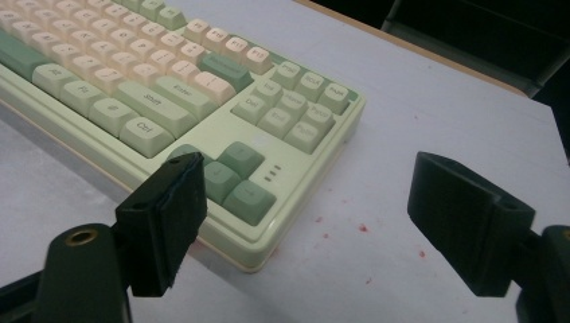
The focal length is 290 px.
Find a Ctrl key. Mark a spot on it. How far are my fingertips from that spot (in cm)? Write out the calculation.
Where the fingertips would meet: at (307, 178), depth ≈ 11.2 cm
Ctrl key: at (143, 135), depth ≈ 14.9 cm
Ahead = object depth - fingertip depth = 14.9 - 11.2 = 3.7 cm
Right of the fingertips ≈ -8.1 cm
Down from the fingertips ≈ -2.0 cm
Total distance = sqrt(ahead^2 + right^2 + down^2) = sqrt(3.7^2 + (-8.1)^2 + (-2.0)^2) = 9.1 cm
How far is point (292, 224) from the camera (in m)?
0.161
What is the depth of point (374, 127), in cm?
25.3
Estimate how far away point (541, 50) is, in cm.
129.3
